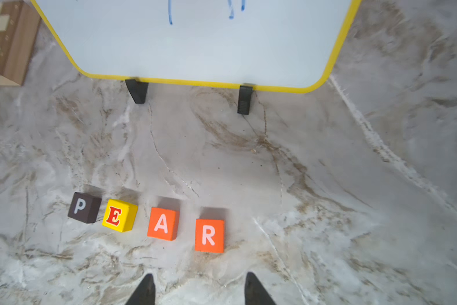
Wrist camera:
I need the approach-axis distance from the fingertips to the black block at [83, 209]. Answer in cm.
12.8
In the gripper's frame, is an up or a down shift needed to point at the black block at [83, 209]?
down
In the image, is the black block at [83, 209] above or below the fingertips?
above
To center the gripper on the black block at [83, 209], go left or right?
left
